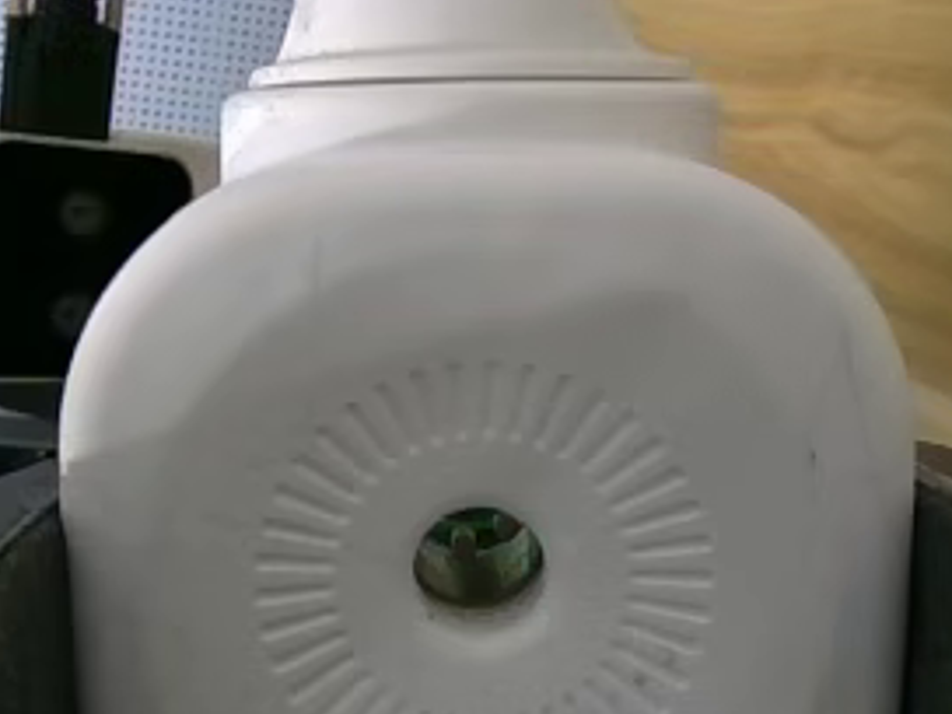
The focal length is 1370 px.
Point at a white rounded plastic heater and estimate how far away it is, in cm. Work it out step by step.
Pixel: (488, 435)
Opposite edges: (64, 430), (911, 430)
Apparent size = 911 - 64 = 847 px
Physical size ≈ 5.4 cm
Depth = focal length * physical size / apparent size = 1370 * 5.4 / 847 = 8.7 cm
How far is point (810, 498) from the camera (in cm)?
8.7
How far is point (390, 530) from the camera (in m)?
0.090
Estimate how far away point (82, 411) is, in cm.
8.8
